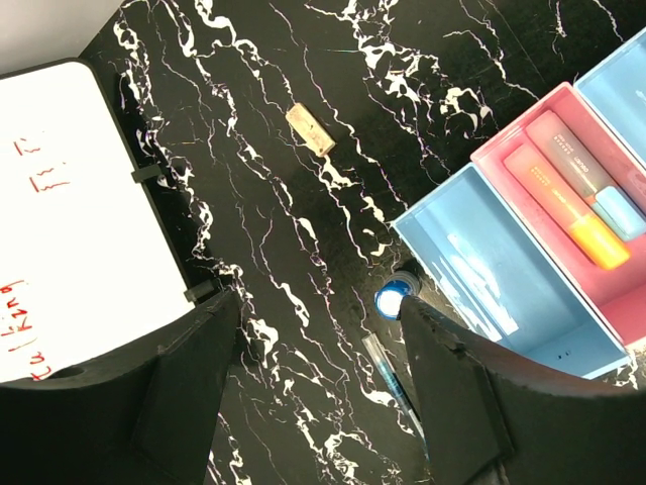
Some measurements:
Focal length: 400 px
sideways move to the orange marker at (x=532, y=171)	16.7 cm to the right
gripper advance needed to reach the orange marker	16.7 cm
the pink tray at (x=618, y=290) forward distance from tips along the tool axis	9.6 cm
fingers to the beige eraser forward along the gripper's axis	25.8 cm
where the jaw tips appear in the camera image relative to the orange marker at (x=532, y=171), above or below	Below
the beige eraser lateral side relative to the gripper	Left
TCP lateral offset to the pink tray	23.9 cm to the right
